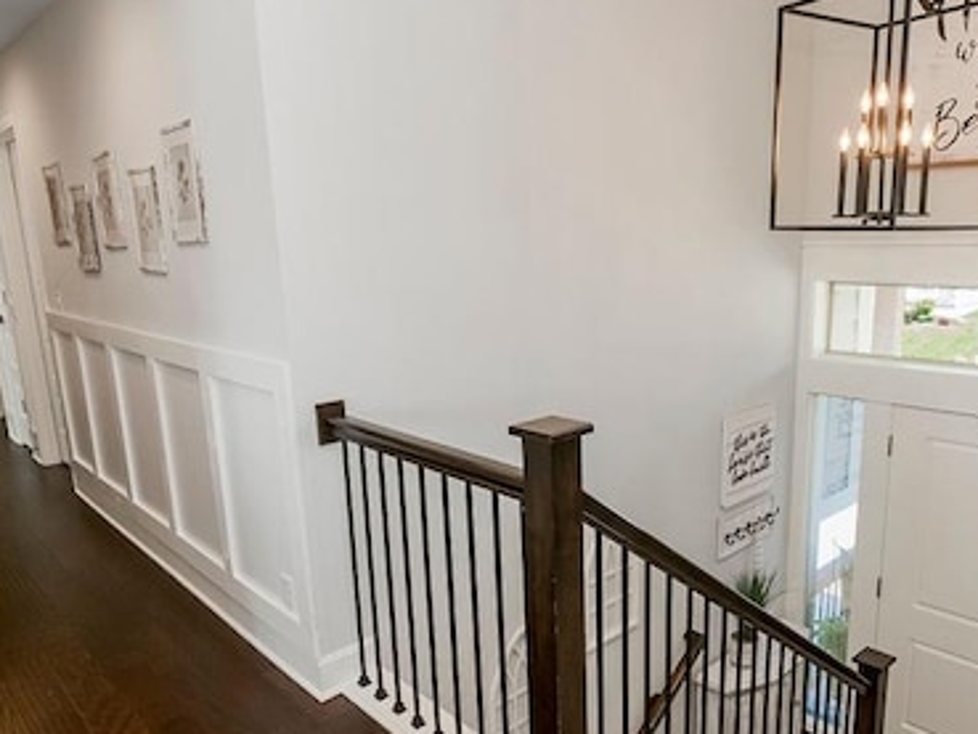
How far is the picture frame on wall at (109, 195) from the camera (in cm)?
319.5
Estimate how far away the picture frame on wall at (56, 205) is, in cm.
379.0
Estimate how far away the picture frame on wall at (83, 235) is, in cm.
351.4
